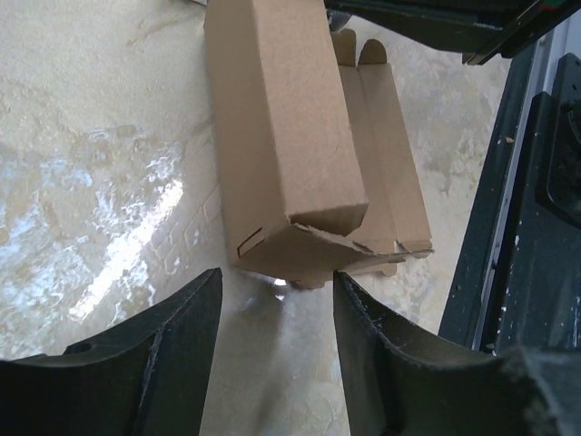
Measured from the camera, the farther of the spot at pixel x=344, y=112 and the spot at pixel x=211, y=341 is the spot at pixel x=211, y=341.
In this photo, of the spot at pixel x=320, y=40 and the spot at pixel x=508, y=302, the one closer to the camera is the spot at pixel x=320, y=40.
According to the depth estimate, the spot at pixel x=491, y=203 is 26.5 cm from the camera.
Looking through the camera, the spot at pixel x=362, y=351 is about 8.7 cm away.
